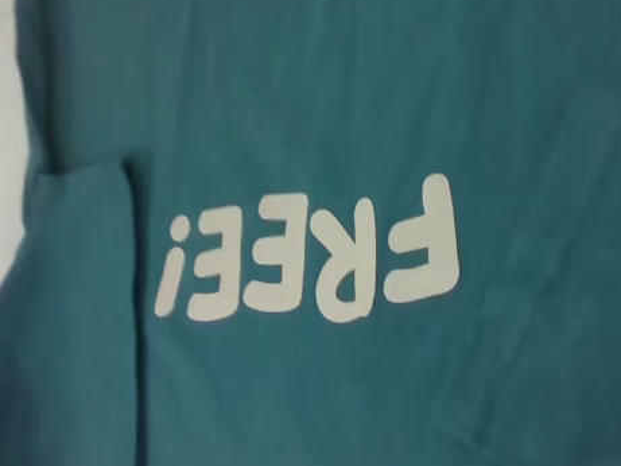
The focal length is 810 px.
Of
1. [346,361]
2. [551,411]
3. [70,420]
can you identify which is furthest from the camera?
[70,420]

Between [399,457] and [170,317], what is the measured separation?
0.152 meters

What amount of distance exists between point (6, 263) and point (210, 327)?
0.214 m

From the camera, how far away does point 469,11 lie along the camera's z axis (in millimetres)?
322

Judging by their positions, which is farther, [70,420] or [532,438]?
[70,420]

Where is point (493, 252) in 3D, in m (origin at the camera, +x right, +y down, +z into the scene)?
(0.066, 0.007, 0.293)

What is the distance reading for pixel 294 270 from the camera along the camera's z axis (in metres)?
0.357

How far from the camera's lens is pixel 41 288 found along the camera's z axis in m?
0.487

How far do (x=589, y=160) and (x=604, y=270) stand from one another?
3.8 cm

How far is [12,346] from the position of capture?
48.8cm

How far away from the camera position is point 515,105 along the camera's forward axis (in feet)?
0.980

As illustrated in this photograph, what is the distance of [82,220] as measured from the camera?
470mm

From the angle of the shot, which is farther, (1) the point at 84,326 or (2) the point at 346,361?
(1) the point at 84,326

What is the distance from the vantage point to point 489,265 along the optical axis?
0.293 meters

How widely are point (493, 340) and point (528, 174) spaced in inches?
2.38

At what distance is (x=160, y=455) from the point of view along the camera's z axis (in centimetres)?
39.0

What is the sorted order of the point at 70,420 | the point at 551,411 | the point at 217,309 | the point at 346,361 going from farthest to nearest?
the point at 70,420
the point at 217,309
the point at 346,361
the point at 551,411

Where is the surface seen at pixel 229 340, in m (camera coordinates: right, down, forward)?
(-0.037, 0.049, 0.376)

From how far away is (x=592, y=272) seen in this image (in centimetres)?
26.6

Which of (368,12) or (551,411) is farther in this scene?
(368,12)

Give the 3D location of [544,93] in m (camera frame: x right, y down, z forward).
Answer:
(0.084, -0.050, 0.291)

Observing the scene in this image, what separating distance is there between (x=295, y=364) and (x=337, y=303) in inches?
1.28
